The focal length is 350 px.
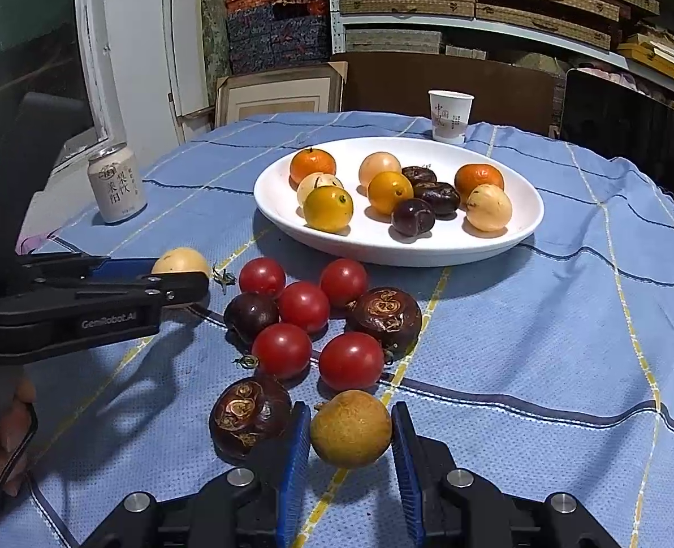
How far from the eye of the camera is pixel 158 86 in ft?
4.127

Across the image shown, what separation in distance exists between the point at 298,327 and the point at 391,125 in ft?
1.806

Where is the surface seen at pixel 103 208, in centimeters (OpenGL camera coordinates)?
(-28.9, 9.2, -36.0)

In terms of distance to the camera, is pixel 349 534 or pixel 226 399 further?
pixel 226 399

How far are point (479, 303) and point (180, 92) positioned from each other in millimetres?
1679

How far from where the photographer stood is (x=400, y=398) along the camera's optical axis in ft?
0.538

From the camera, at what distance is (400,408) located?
111 mm

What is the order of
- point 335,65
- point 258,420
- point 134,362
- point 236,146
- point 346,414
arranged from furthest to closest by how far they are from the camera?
point 335,65
point 236,146
point 134,362
point 258,420
point 346,414

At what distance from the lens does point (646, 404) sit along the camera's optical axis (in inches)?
4.85

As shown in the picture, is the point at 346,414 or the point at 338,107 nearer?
the point at 346,414

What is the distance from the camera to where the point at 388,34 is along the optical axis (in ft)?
3.912

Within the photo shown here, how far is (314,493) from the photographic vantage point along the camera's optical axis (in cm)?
12.5

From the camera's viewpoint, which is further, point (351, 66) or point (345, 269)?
point (351, 66)

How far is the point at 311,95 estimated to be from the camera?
134.8cm

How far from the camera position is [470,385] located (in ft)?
0.544

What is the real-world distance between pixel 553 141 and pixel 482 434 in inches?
26.64

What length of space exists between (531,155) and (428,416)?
0.521 m

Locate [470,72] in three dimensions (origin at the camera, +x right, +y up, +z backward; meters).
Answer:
(0.494, 0.801, -1.115)

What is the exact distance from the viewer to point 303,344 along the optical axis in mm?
170

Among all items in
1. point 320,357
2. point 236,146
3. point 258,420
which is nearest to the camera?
point 258,420

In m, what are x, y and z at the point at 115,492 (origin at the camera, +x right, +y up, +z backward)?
(-0.111, -0.101, -0.119)

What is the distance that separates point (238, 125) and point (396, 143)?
448 mm

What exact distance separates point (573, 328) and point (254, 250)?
0.803ft
